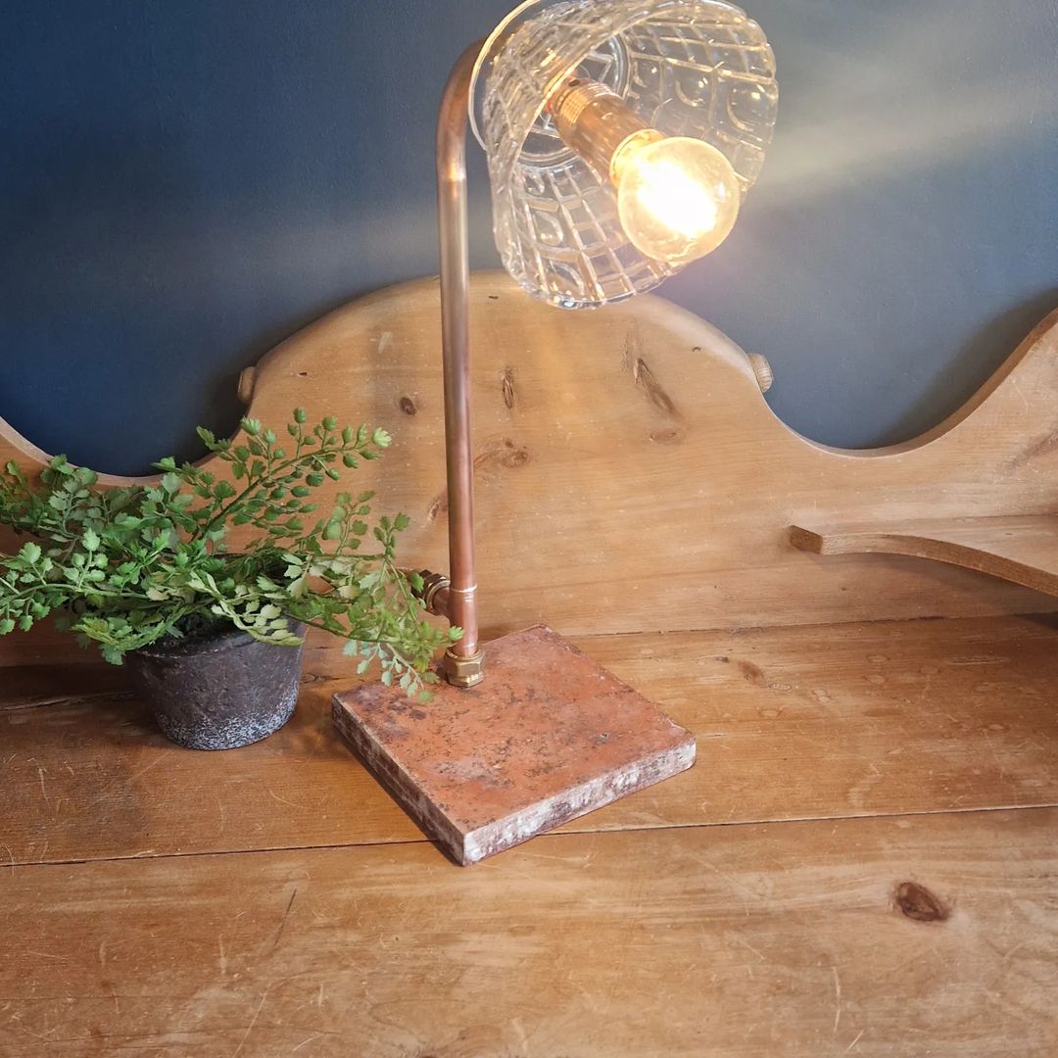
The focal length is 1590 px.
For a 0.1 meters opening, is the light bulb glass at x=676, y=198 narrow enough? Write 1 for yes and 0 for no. 1
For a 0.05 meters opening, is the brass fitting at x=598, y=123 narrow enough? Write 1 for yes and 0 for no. 1
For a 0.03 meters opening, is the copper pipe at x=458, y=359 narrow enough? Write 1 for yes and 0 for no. 1
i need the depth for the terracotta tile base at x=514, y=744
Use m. 0.901 meters
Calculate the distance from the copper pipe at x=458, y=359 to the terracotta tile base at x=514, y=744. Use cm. 22.0 centimeters
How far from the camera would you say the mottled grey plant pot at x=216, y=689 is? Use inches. 35.5 inches
